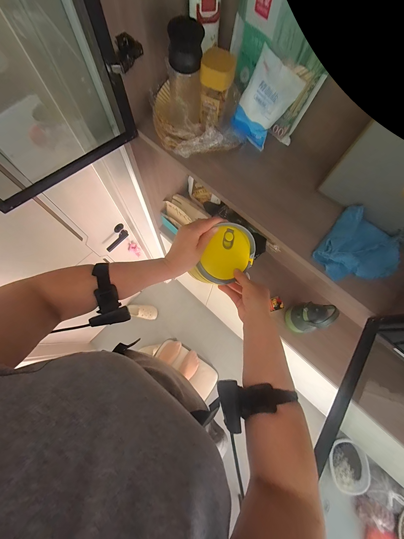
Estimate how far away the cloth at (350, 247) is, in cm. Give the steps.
Endpoints: (334, 223), (391, 275)
Physical span: about 15.9 cm
Span in the image = sqrt((391 - 334)^2 + (275 - 223)^2) = 77 px
Focal length: about 210 px
Distance from the camera = focal length * physical span / span in the image = 210 * 15.9 / 77 = 43.4 cm
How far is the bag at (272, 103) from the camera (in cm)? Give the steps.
Endpoints: (287, 66), (241, 136)
Physical span: about 18.7 cm
Span in the image = sqrt((287 - 241)^2 + (136 - 66)^2) = 84 px
Distance from the camera = focal length * physical span / span in the image = 210 * 18.7 / 84 = 46.8 cm
